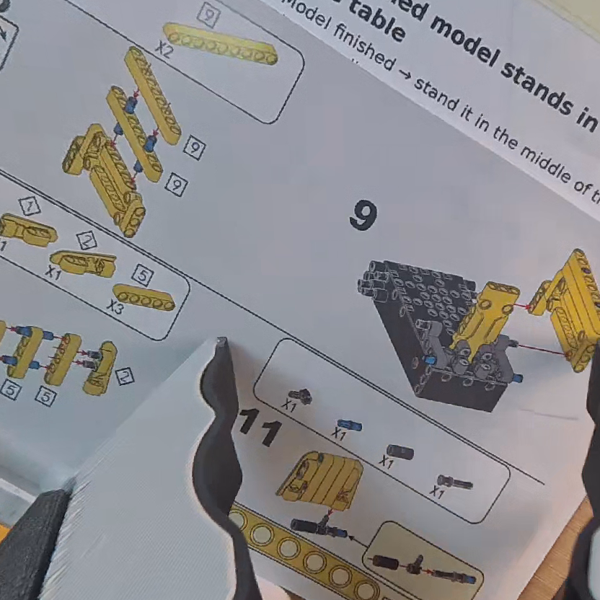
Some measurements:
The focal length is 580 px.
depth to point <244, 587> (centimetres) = 7.0
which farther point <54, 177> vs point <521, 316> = point <54, 177>
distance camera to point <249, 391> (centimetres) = 15.2
